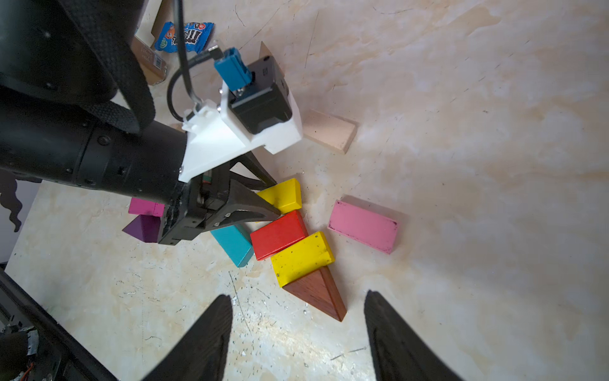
What distance is the purple triangle located at (142,228) from the robot's fingertips? Answer: approx. 11.5 in
Give the horizontal offset in the image from the fingertips to the teal wooden block located at (231,237). Answer: left 3.1 in
I need the approach-axis distance from the fingertips to the teal wooden block located at (231,237). Answer: approx. 5.4 in
quick check: the brown triangle located at (314,289) left or right of the tool tip Answer: right
What forward distance along the approach axis separates the fingertips from the pink block located at (366,226)? Answer: approx. 4.0 in
How far apart sideways are the gripper tips and the pink block located at (366,226), and in what direction? Answer: right 2.6 in
